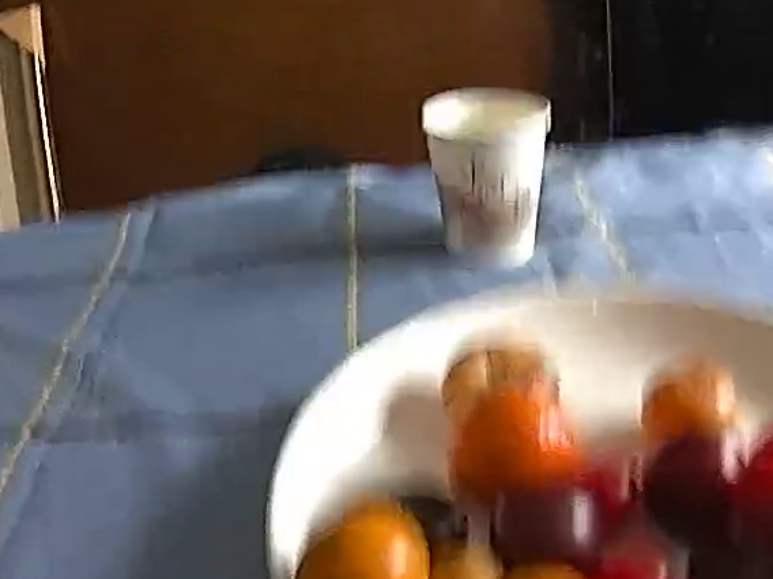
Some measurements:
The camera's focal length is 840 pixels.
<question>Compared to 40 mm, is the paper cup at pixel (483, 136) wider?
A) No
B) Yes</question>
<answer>B</answer>
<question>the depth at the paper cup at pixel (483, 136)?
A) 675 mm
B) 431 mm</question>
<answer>B</answer>
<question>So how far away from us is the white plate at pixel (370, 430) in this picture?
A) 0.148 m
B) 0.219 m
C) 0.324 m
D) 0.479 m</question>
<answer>C</answer>
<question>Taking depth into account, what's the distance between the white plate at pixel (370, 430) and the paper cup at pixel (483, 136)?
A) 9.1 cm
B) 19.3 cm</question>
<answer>B</answer>
